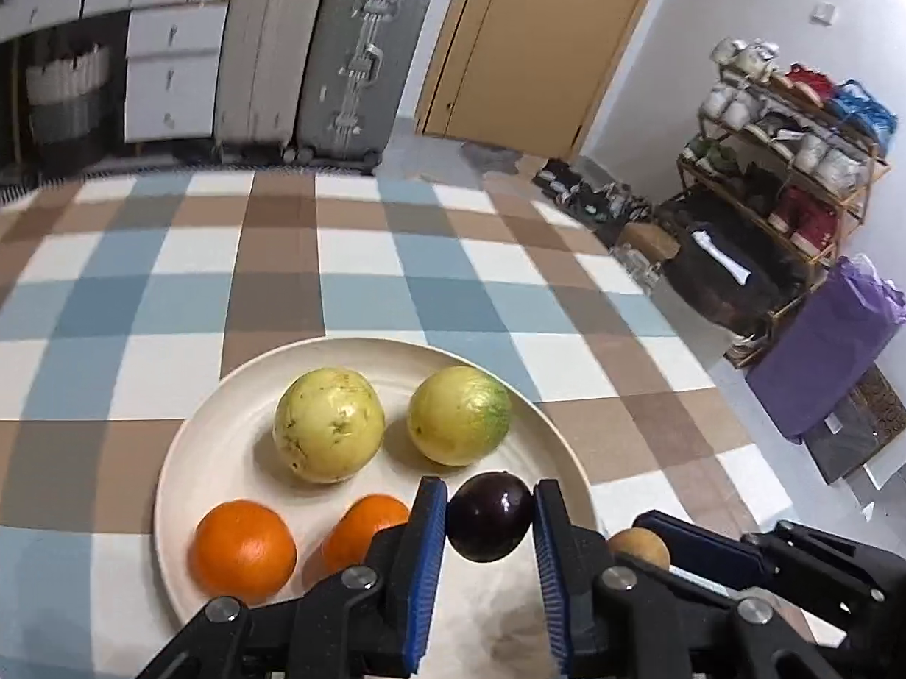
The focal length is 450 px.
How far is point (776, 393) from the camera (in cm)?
122.9
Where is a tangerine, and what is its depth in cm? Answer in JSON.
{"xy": [242, 545], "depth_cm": 13.5}
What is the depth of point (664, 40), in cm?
171.3
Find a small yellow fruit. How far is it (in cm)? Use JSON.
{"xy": [634, 542], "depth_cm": 14.8}
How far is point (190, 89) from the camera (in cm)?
102.8
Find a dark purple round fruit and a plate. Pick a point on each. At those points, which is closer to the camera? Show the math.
Dark purple round fruit: at (492, 509), depth ~ 11.7 cm
Plate: at (487, 658), depth ~ 16.5 cm
Depths: 11.7 < 16.5
Closer: dark purple round fruit
